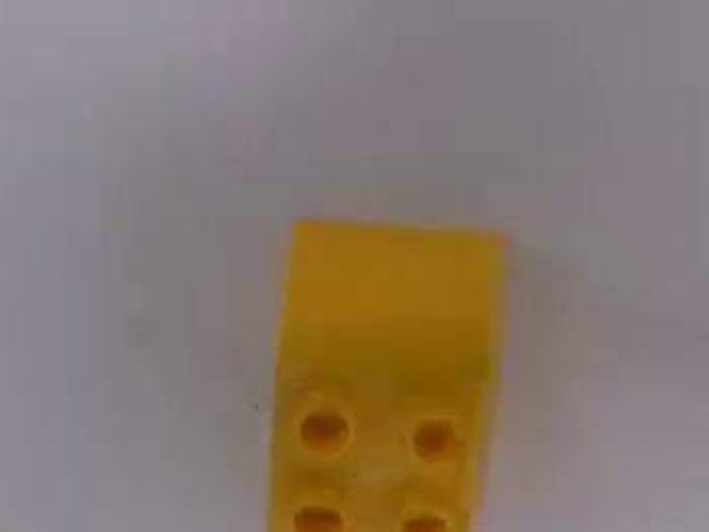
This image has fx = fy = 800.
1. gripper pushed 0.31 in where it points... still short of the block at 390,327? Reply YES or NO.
YES
